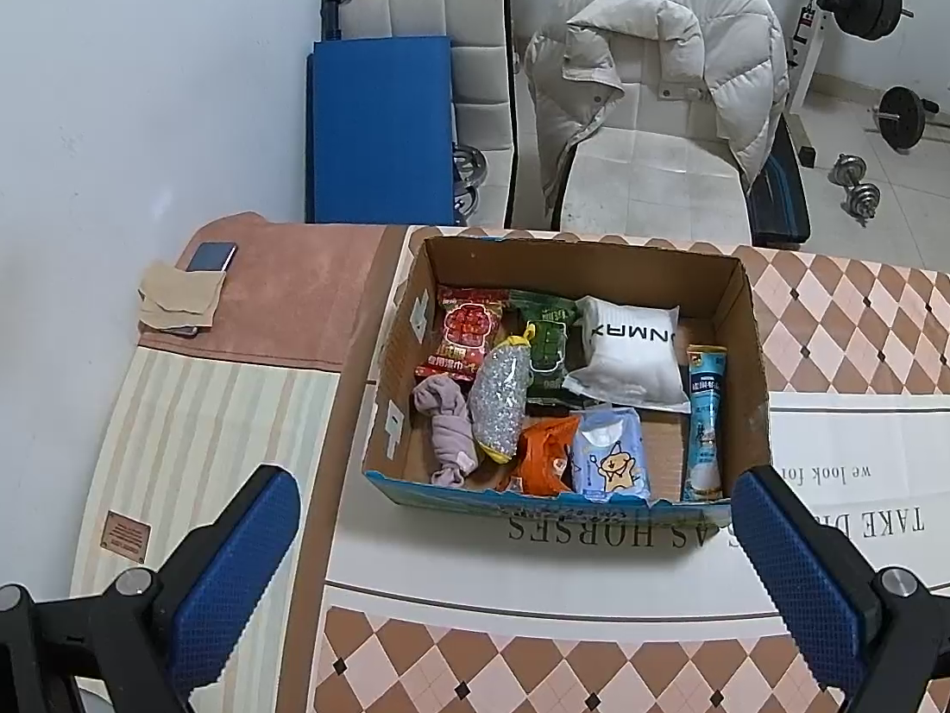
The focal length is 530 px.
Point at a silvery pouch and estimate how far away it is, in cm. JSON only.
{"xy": [500, 402], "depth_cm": 48.0}
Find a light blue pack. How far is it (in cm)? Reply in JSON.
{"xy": [609, 454], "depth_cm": 48.5}
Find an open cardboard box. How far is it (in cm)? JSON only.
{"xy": [756, 368], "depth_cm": 44.9}
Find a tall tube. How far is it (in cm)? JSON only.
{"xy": [708, 419], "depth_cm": 48.6}
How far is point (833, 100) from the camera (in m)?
2.04
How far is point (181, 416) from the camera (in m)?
0.55
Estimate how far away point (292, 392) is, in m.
0.57
